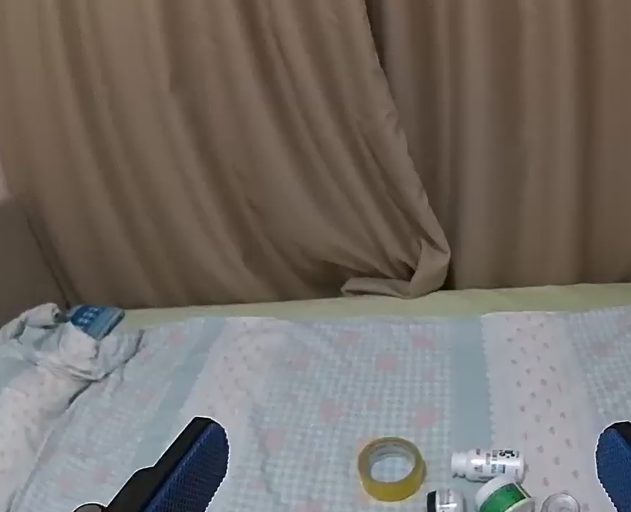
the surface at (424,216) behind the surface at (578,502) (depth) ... 50.3 cm
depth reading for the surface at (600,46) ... 77.8 cm
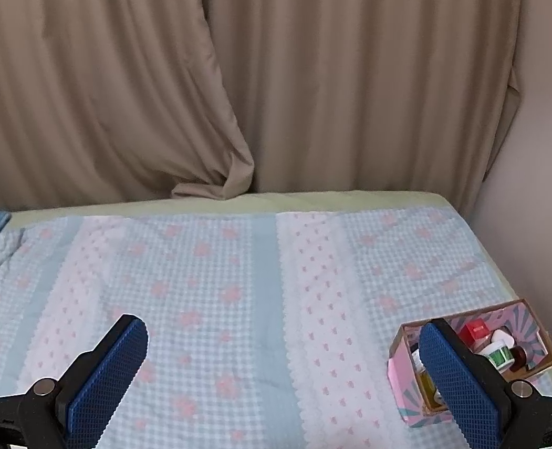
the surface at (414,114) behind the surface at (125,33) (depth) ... 21.2 cm
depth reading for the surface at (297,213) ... 96.6 cm
